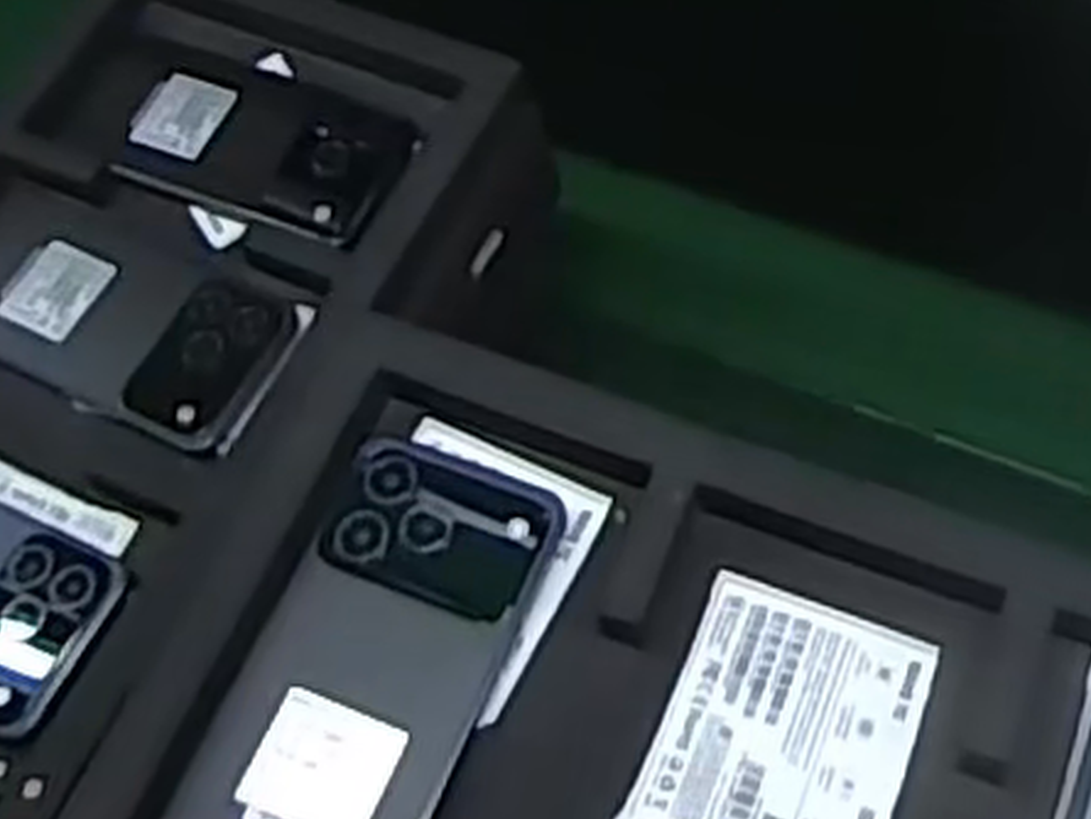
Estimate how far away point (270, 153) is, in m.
0.710
